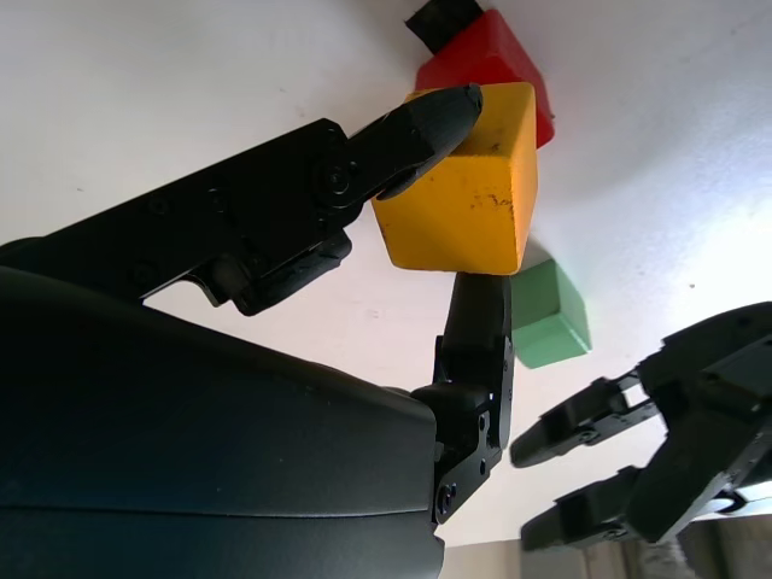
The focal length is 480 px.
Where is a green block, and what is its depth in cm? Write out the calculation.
Pixel: (550, 331)
Endpoints: (534, 267), (557, 360)
Size in pixels = sqrt((557 - 534)^2 + (360 - 267)^2) = 96 px
True size ≈ 6.5 cm
Depth = focal length * true size / size in pixels = 480 * 6.5 / 96 = 32.5 cm
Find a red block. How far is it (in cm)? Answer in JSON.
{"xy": [486, 54], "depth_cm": 18.1}
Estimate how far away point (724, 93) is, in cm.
22.3
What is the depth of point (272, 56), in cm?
24.2
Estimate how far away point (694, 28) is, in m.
0.206
